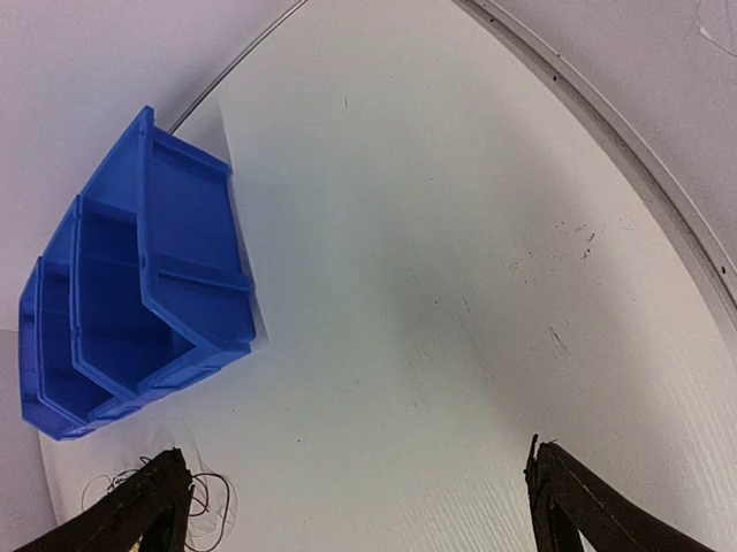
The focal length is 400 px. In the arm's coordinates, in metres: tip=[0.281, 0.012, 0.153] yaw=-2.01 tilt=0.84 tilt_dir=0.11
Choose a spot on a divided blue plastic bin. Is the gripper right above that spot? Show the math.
Divided blue plastic bin: at (121, 336)
Where the gripper would land: (489, 408)
Gap right in the image ~ -0.329 m
Gap up in the image ~ 0.053 m
Image right, in the arm's axes = (cos(yaw), sin(yaw)) = (cos(-2.01), sin(-2.01)) = (-0.425, -0.905)
Image up, in the arm's axes = (-sin(yaw), cos(yaw)) = (0.905, -0.425)
Move = gap right * image right + gap up * image up = -0.329 * (-0.425, -0.905) + 0.053 * (0.905, -0.425) = (0.188, 0.275) m
Goal = tip + move = (0.281, 0.012) + (0.188, 0.275) = (0.469, 0.287) m
Distance to move = sqrt(0.188**2 + 0.275**2) = 0.333 m
Lined up (within 0.02 m)? 0.333 >= 0.02, so no
